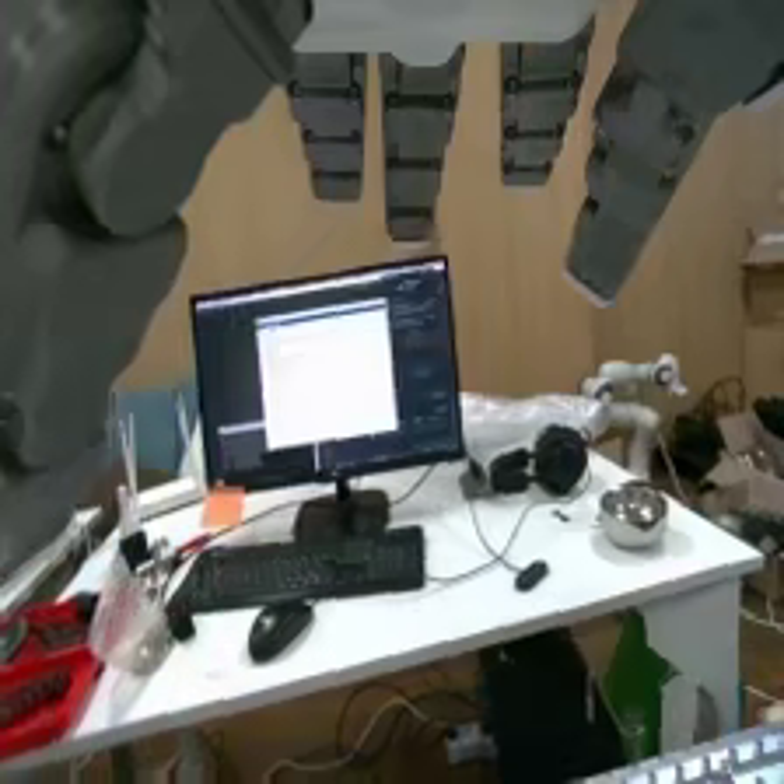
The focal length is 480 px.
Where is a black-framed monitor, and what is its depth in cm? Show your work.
Location: (334, 376)
Edges: (200, 410), (458, 386)
Span in pixels = √((458 - 200)² + (410 - 386)²) = 259 px
True span ≈ 54.0 cm
Depth = focal length × true span / span in pixels = 480 × 54.0 / 259 = 100.1 cm
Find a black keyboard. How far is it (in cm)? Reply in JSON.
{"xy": [306, 568], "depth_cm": 85.7}
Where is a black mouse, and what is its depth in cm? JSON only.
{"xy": [281, 631], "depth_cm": 69.9}
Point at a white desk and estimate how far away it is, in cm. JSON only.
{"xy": [481, 603], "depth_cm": 73.1}
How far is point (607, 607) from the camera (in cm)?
71.0
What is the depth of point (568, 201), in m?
2.622
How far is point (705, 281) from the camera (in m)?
2.940
